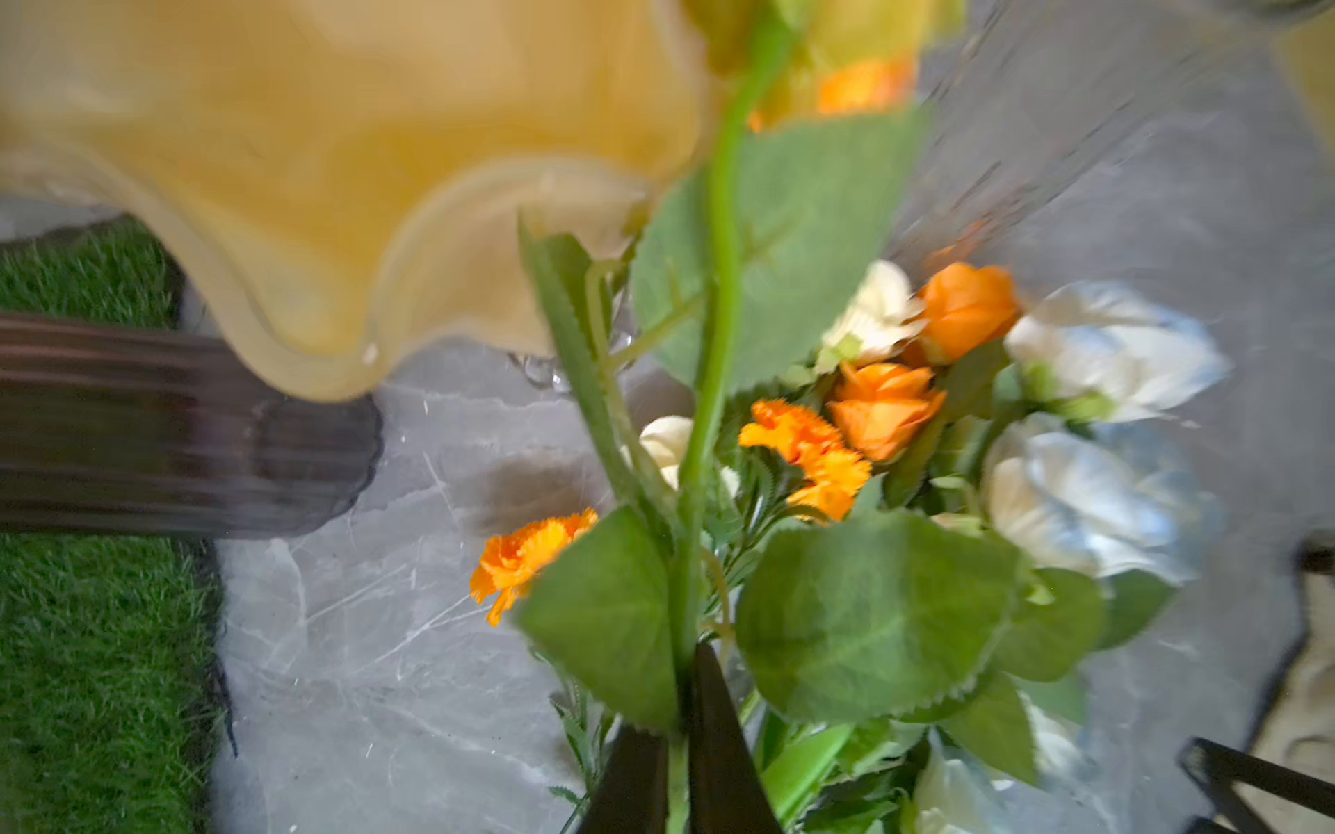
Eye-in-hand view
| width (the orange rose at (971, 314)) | 5.8 centimetres |
